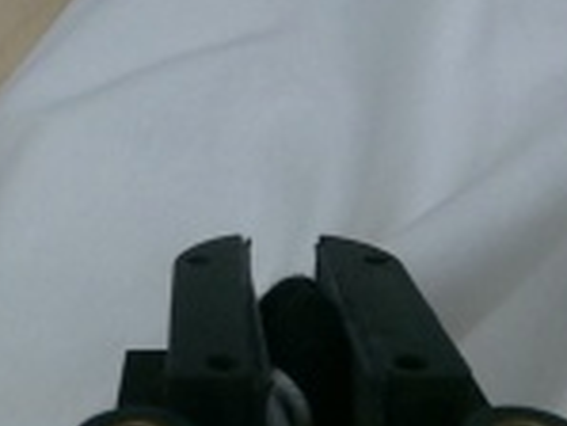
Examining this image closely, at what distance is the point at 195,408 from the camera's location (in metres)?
0.075

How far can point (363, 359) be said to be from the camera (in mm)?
79

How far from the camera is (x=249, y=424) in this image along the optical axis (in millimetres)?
75

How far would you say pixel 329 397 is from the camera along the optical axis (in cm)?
8.9

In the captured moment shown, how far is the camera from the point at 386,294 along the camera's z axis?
91mm

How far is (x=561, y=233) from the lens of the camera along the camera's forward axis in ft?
0.526

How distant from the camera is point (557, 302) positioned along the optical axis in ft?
0.507

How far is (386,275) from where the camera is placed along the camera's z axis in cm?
9.6
